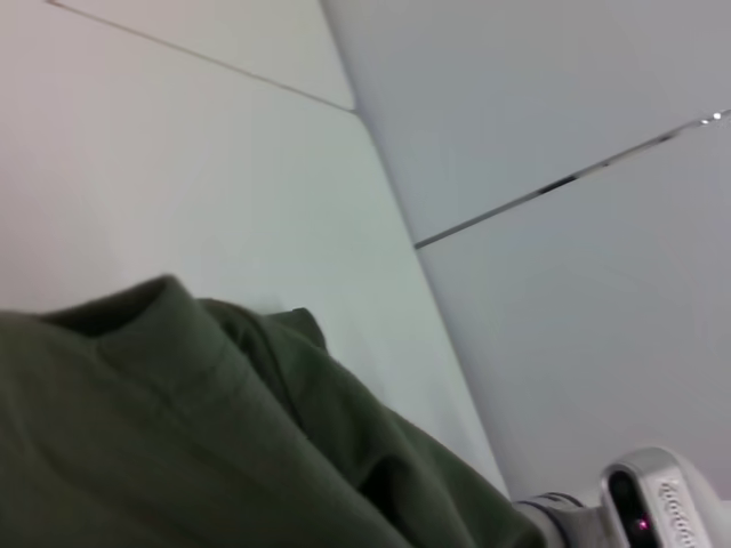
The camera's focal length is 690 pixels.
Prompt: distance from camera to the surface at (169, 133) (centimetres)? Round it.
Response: Approximately 50 cm.

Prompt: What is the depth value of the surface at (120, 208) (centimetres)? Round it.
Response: Looks like 42 cm.

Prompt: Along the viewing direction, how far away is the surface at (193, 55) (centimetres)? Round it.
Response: Roughly 57 cm from the viewpoint.

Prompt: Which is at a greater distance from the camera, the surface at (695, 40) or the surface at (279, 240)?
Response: The surface at (695, 40), it's more distant.

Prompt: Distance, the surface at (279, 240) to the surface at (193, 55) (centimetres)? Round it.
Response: Estimated: 17 cm.

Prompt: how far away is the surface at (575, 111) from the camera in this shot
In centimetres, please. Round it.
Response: I'd estimate 77 cm.

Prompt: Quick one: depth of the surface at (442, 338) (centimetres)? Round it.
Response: Maybe 82 cm.

